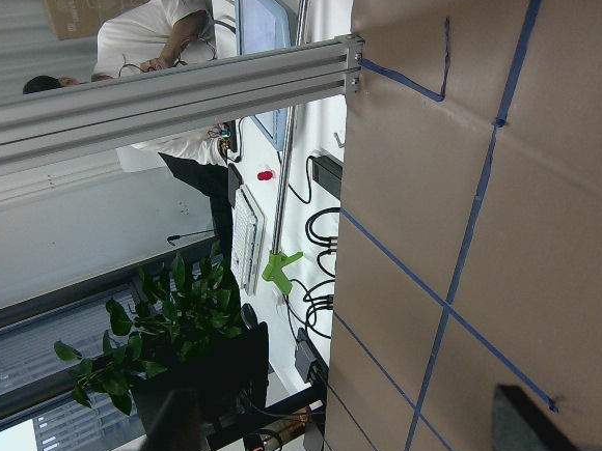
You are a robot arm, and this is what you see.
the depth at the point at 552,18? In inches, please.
Around 14.6 inches.
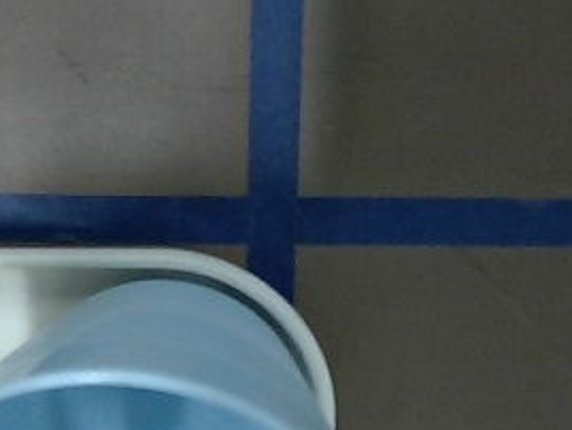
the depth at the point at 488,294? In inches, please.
Around 8.1 inches.
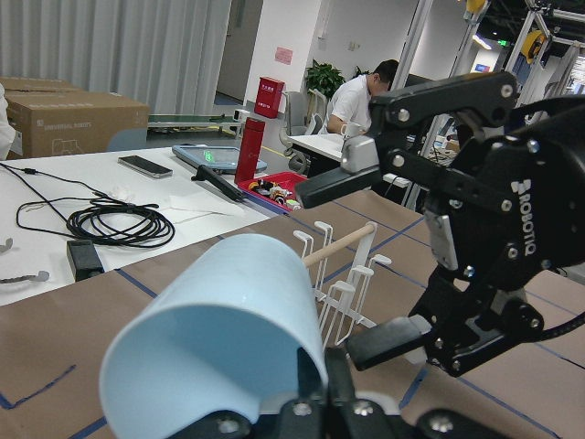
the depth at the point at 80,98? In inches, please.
Around 114.5 inches.
